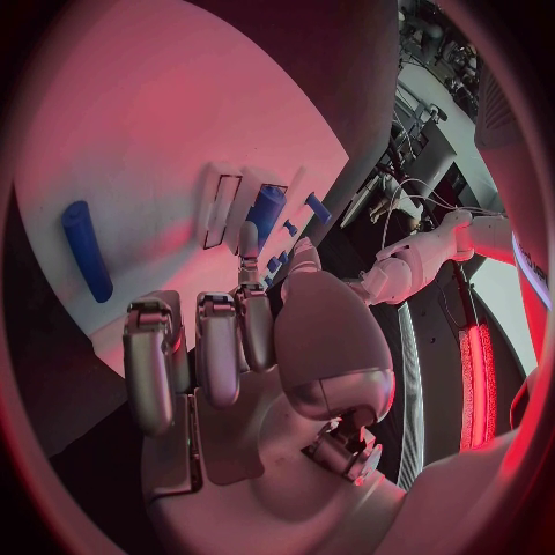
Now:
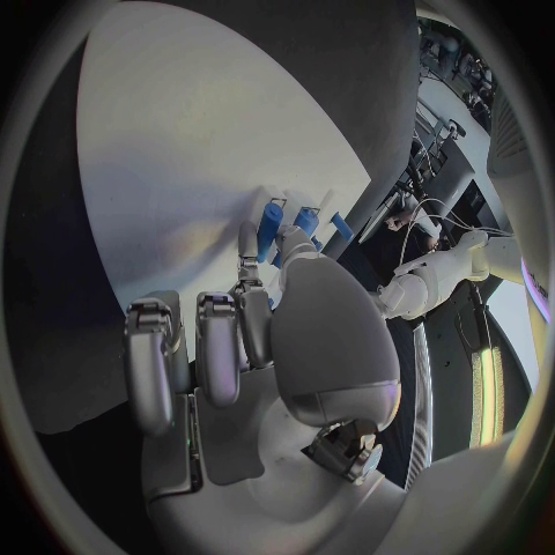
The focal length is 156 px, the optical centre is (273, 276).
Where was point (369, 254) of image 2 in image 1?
[351, 238]
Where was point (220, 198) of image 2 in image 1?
[160, 183]
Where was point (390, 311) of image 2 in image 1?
[373, 298]
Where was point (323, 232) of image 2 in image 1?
[297, 216]
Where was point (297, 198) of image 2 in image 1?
[258, 175]
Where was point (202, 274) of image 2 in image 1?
[157, 273]
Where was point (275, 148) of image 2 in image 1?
[223, 116]
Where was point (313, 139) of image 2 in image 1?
[274, 105]
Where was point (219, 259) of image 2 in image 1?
[173, 254]
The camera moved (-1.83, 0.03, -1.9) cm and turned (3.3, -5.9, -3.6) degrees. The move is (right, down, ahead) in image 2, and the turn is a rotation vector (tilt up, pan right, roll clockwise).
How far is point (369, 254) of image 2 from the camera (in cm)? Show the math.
Match in image 1: (351, 238)
Lens distortion: too large to triangulate
Depth by eye ≈ 241.1 cm
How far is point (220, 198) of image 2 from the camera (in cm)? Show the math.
Match in image 1: (160, 183)
Lens distortion: too large to triangulate
Depth by eye ≈ 9.7 cm
